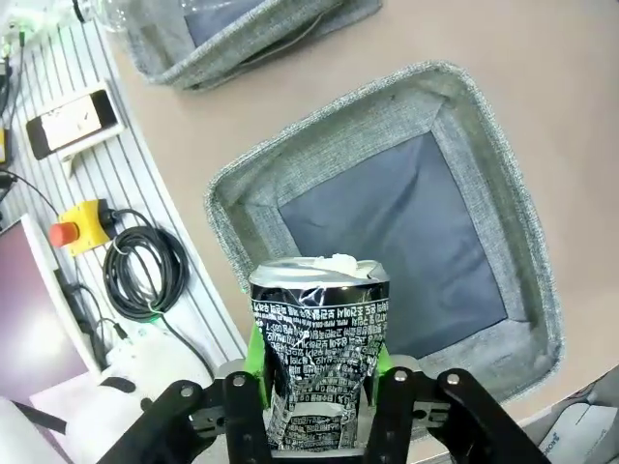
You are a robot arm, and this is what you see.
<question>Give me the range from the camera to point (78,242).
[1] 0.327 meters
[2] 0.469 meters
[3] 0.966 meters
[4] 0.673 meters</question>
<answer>2</answer>
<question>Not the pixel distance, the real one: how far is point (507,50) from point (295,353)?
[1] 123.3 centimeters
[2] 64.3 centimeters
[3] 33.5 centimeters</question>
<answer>3</answer>
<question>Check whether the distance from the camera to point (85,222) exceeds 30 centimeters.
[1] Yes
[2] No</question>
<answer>1</answer>
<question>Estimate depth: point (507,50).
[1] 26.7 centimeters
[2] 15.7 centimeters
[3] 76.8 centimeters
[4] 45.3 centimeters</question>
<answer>1</answer>
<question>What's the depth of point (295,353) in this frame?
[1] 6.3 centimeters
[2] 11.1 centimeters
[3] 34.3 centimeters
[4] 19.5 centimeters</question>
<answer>2</answer>
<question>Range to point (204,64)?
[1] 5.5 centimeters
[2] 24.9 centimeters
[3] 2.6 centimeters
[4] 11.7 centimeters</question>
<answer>2</answer>
